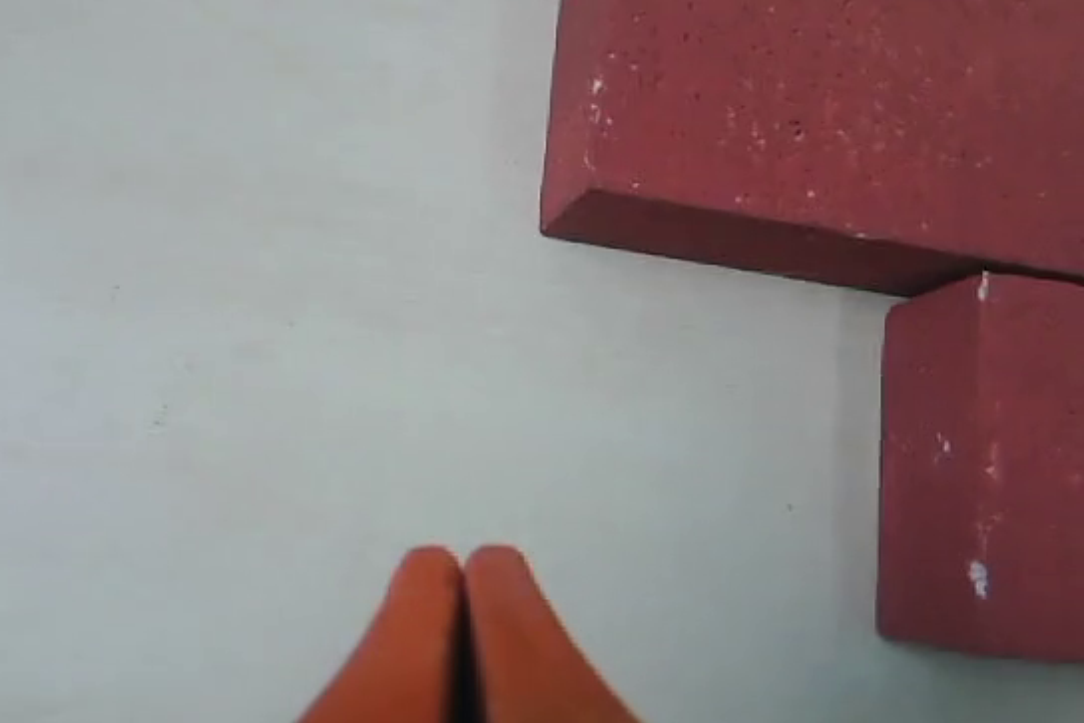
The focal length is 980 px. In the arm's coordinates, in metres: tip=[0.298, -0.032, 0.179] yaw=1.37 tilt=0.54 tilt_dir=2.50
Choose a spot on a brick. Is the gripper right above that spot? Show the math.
Brick: at (987, 357)
Spot straight below the gripper: (303, 541)
Error right in the image ~ 0.201 m
Error up in the image ~ 0.058 m
Image right, in the arm's axes = (cos(yaw), sin(yaw)) = (cos(1.37), sin(1.37)) = (0.199, 0.980)
Image up, in the arm's axes = (-sin(yaw), cos(yaw)) = (-0.980, 0.199)
Move = error right * image right + error up * image up = 0.201 * (0.199, 0.980) + 0.058 * (-0.980, 0.199) = (-0.017, 0.209) m
Goal = tip + move = (0.298, -0.032) + (-0.017, 0.209) = (0.281, 0.177) m
Length of the move = sqrt((-0.017)**2 + 0.209**2) = 0.210 m
Lined up (within 0.02 m)? 0.210 >= 0.02, so no
